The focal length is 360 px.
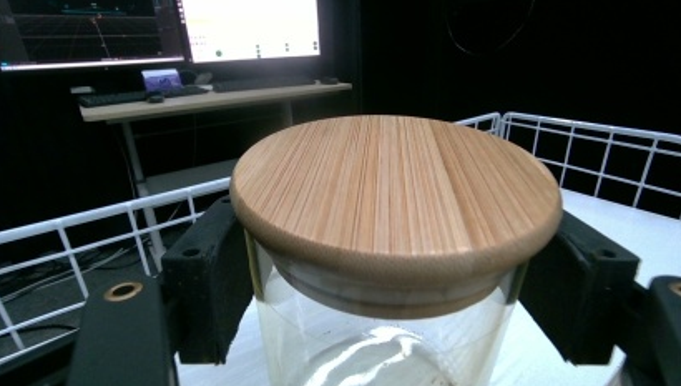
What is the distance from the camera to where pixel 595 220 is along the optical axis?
24.0 cm

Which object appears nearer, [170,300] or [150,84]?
[170,300]

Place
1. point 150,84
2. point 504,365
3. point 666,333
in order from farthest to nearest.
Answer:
point 150,84 → point 504,365 → point 666,333

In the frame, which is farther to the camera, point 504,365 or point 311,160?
point 504,365

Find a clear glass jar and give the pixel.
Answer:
(381, 343)

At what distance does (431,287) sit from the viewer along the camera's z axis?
48 mm

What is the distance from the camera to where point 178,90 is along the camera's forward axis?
4.595 feet

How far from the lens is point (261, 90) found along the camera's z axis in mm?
1489

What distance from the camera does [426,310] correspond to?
5.2cm

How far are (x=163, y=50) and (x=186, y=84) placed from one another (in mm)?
158

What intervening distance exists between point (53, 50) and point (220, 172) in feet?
2.374

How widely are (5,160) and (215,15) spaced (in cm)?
98.0

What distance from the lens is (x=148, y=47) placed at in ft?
4.764

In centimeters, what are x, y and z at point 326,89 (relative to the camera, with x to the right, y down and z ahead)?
(-6.1, -44.8, 155.8)

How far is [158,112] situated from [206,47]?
521 millimetres

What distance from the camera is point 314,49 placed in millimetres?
1792

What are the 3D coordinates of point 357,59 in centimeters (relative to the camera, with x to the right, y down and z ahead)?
(8.0, -61.8, 166.3)

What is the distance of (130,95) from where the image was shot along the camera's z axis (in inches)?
52.16
